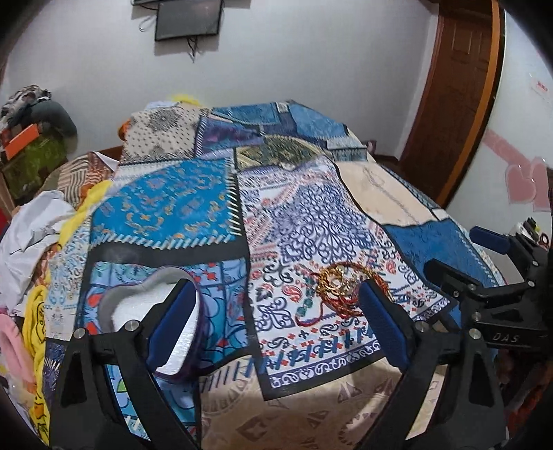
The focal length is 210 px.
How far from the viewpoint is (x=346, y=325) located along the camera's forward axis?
0.467ft

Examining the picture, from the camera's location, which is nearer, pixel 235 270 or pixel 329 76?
pixel 235 270

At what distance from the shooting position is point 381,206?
299 millimetres

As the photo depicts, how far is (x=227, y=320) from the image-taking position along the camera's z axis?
0.165 metres

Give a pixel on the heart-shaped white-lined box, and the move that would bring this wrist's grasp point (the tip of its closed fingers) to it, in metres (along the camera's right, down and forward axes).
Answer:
[134, 303], offset (-0.126, 0.036, 0.017)

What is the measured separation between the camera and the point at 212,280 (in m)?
0.206

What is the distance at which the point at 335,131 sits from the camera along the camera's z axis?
715 mm

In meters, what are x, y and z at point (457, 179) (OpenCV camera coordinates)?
(1.043, -0.256, 0.883)

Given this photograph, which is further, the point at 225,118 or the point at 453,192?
the point at 453,192

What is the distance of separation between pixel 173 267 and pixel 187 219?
4.02 inches

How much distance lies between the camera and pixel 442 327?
117 millimetres

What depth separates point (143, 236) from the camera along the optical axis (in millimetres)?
226

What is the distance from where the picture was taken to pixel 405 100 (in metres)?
1.553

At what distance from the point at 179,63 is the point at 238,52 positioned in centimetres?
38.8

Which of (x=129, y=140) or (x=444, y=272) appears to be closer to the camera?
(x=444, y=272)

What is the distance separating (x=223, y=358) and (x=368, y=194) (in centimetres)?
30.8

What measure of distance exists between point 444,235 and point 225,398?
1.127ft

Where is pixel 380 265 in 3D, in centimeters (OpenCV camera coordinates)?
(10.4, 4.3, 19.4)
